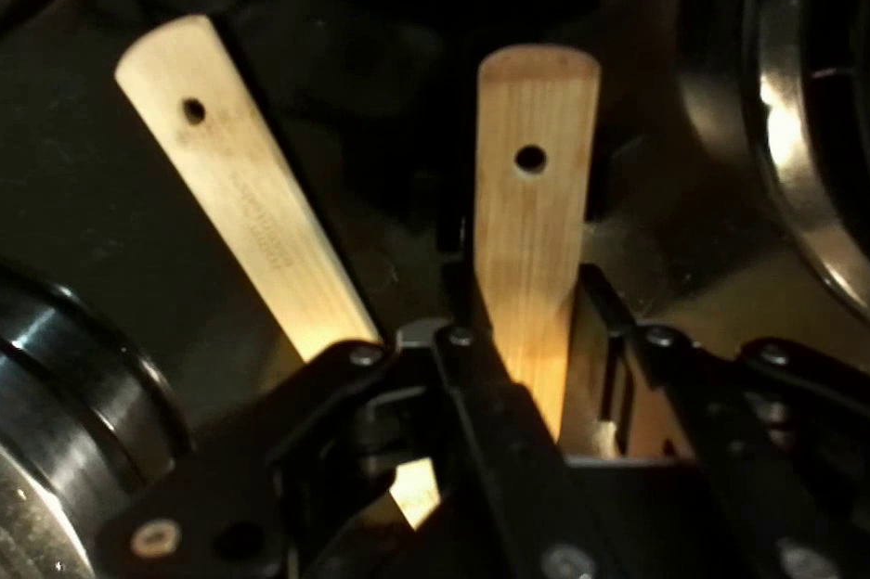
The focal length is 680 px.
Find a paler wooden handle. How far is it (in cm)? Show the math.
Position in the image: (537, 79)
Endpoints: (474, 232), (581, 243)
Apparent span = √((581 − 474)² + (243 − 232)²) = 108 px
True span ≈ 2.5 cm
Depth = focal length × true span / apparent span = 680 × 2.5 / 108 = 15.7 cm
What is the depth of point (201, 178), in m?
0.186
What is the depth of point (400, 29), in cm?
17.9
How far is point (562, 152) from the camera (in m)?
0.149
